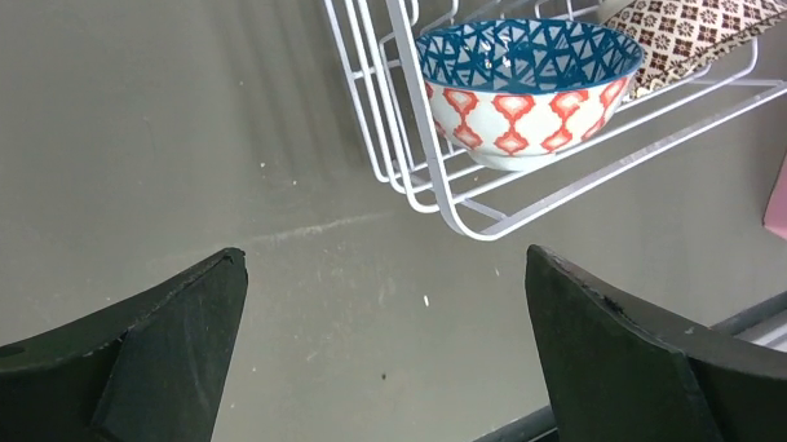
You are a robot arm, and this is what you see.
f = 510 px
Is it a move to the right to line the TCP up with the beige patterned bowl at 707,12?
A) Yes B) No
A
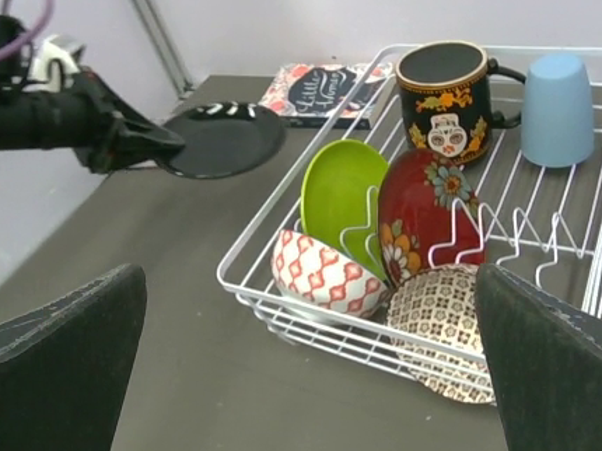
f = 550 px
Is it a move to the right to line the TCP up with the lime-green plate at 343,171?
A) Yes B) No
A
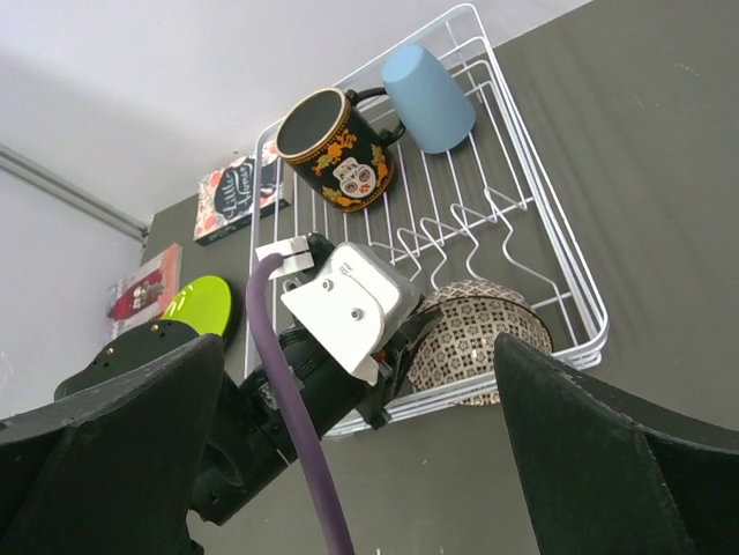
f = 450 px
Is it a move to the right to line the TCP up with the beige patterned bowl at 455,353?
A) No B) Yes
B
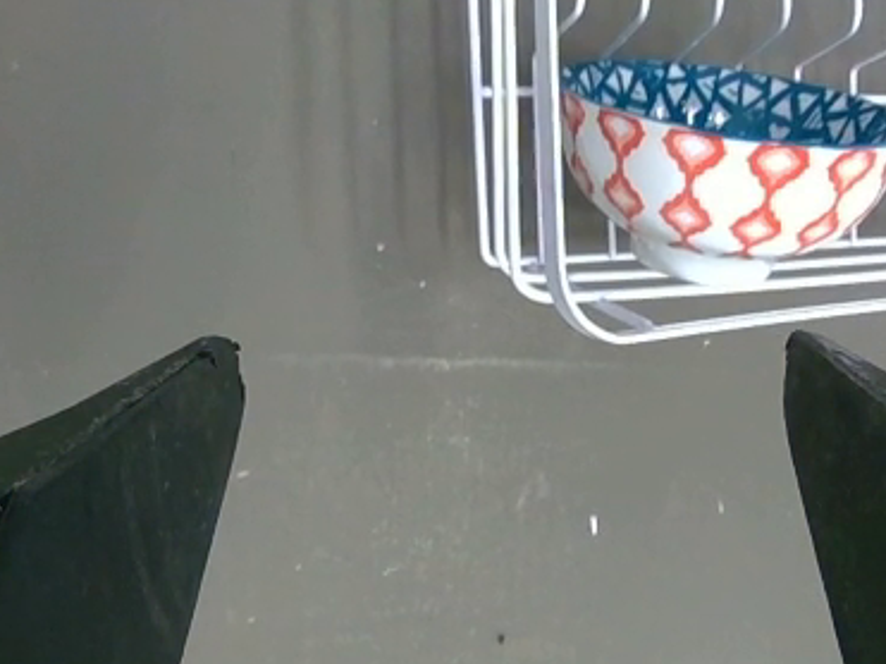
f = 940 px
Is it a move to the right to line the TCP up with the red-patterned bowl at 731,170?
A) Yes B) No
A
